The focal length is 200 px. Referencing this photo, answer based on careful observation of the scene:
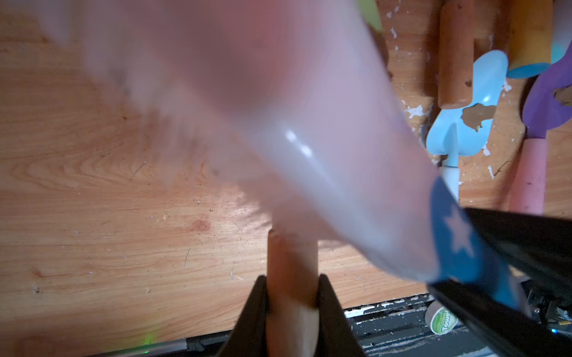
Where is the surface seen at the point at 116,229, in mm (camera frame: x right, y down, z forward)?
(-145, 44, 168)

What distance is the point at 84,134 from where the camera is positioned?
148 mm

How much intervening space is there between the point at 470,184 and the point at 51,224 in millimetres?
401

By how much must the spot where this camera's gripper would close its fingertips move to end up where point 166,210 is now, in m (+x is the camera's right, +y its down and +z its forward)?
(-0.105, -0.020, 0.076)

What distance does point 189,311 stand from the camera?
0.651ft

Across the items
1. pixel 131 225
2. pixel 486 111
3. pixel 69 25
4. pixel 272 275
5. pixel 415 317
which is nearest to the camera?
pixel 272 275

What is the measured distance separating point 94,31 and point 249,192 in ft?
0.49

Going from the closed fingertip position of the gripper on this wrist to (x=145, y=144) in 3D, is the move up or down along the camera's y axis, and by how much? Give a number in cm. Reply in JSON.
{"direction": "up", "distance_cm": 7.1}

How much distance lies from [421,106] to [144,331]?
33.7 centimetres

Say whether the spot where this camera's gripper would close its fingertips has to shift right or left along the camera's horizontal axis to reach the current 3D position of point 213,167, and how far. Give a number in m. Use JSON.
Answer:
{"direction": "left", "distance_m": 0.065}

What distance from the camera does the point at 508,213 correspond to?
74mm

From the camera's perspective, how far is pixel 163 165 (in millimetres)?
163

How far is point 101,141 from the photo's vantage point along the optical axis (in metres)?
0.15

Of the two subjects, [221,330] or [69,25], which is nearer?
[69,25]

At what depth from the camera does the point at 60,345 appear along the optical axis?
18.2 centimetres

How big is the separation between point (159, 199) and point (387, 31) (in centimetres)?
23.6

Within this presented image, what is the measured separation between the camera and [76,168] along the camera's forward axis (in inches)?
5.97

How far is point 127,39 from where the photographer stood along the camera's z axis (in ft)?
0.46

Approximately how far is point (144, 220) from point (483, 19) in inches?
13.81

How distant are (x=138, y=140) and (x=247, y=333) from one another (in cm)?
15.6

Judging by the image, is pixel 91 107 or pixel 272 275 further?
pixel 91 107

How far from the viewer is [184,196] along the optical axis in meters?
0.17

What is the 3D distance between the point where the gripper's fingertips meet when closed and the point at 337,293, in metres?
0.17

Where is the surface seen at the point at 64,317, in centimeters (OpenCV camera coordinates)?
(-19.8, 12.0, 17.6)

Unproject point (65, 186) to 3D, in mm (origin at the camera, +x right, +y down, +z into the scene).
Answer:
(-172, 10, 153)

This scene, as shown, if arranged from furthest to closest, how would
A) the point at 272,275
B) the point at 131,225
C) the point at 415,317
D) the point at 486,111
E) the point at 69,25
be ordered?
the point at 415,317
the point at 486,111
the point at 131,225
the point at 69,25
the point at 272,275
